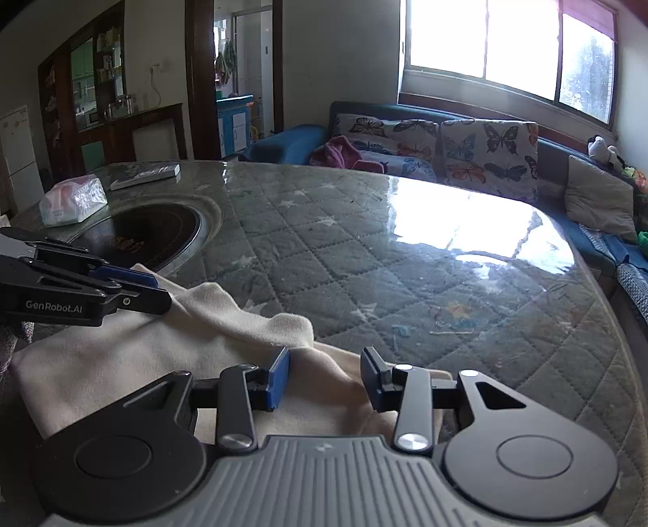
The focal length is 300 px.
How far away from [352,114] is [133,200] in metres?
1.494

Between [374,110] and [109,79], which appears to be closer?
[374,110]

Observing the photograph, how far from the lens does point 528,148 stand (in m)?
1.285

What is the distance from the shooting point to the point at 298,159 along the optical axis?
132.7 centimetres

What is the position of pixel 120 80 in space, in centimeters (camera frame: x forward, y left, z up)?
(211.8, 220.9, 217.5)

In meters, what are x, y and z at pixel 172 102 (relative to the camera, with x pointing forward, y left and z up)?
(1.946, 1.268, 1.492)

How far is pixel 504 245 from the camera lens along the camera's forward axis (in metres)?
0.314

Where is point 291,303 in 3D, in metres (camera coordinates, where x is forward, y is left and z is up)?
(0.233, 0.025, -0.017)

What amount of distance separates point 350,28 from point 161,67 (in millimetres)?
1587

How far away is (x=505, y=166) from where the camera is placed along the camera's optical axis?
4.470ft

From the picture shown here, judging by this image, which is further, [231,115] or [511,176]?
[231,115]

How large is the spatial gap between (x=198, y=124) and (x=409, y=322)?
8.382 ft

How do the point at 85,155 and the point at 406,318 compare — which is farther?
the point at 85,155

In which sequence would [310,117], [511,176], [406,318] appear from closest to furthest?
[406,318], [511,176], [310,117]

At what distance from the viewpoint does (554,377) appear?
0.546 ft

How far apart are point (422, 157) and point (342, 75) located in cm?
75.2

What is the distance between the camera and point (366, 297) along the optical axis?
241 millimetres

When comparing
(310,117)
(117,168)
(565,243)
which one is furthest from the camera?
(310,117)

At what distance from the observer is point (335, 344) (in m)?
0.199

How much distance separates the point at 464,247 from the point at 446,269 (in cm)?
5.7

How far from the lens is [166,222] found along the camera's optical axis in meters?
0.355

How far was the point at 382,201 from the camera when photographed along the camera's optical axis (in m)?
0.398

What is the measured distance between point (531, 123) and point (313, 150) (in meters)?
1.277
